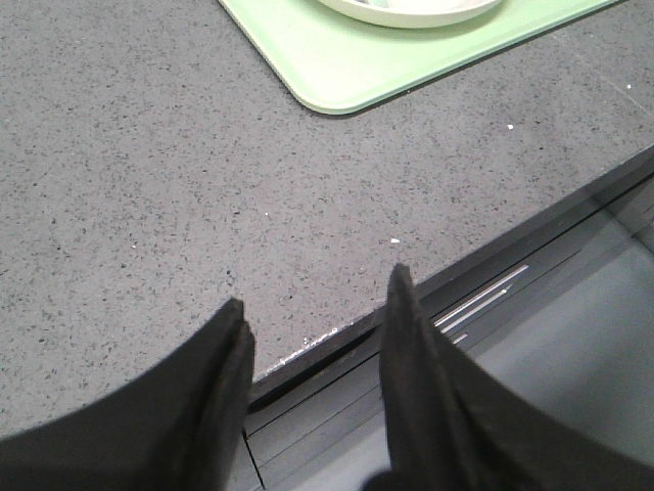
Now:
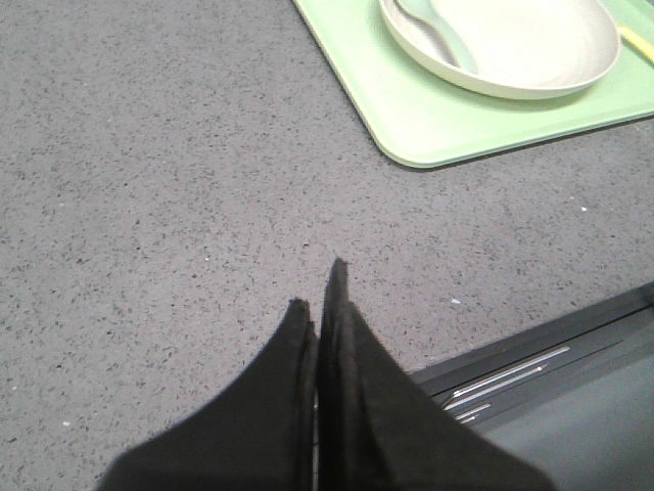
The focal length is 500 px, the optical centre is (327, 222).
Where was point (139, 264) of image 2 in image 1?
[62, 264]
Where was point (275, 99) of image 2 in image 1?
[183, 68]
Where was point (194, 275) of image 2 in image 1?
[123, 265]
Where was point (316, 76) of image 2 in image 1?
[223, 36]
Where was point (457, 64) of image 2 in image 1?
[366, 2]
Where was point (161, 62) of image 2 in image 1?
[54, 49]
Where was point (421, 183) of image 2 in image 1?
[346, 130]
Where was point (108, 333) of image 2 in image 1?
[41, 341]
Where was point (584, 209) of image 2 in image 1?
[510, 126]
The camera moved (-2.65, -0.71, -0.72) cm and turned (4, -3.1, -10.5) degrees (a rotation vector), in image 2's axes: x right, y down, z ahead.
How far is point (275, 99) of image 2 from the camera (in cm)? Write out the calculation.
In image 1: (183, 68)
Lens distortion: small
Corrected for the turn = (183, 68) rotated by (-4, 3.1, 10.5) degrees = (240, 87)
Parallax in x = 240 - 275 = -35 px
Pixels from centre = 240 - 327 = -87 px
Depth = (focal length * move right - pixels from centre * move ahead) / parallax = (500 * (-2.65) - (-87) * (-0.72)) / (-35) = (-1325 - 62.64) / (-35) = -1387.64 / (-35) = 39.6 cm
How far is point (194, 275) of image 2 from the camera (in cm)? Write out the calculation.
In image 1: (123, 265)
Lens distortion: small
Corrected for the turn = (123, 265) rotated by (-4, 3.1, 10.5) degrees = (145, 264)
Parallax in x = 145 - 194 = -49 px
Pixels from centre = 145 - 327 = -182 px
Depth = (focal length * move right - pixels from centre * move ahead) / parallax = (500 * (-2.65) - (-182) * (-0.72)) / (-49) = (-1325 - 131.04) / (-49) = -1456.04 / (-49) = 29.7 cm
